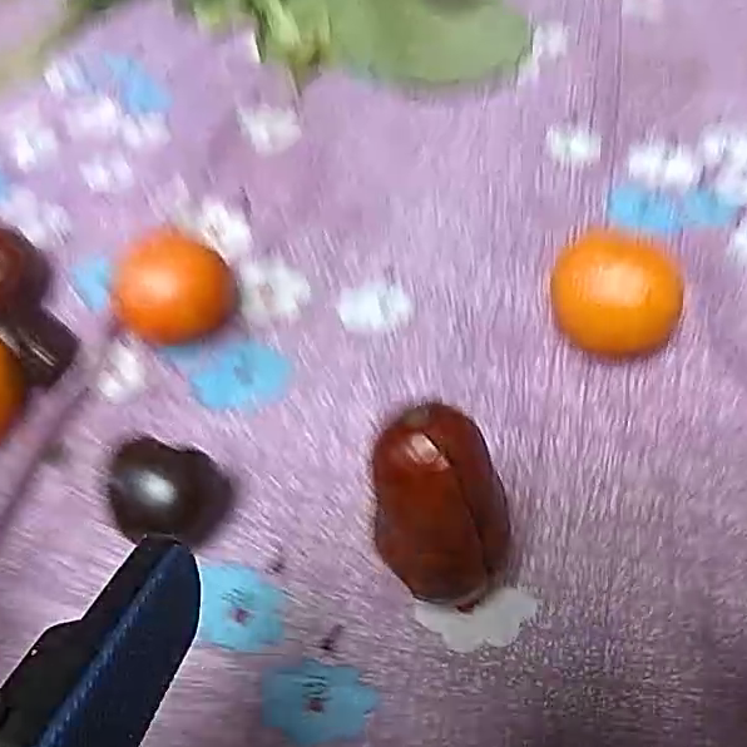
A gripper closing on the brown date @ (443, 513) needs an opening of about 2.5 centimetres.
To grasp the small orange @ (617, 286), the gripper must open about 3.5 centimetres.
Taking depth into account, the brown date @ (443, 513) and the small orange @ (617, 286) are 8.5 centimetres apart.
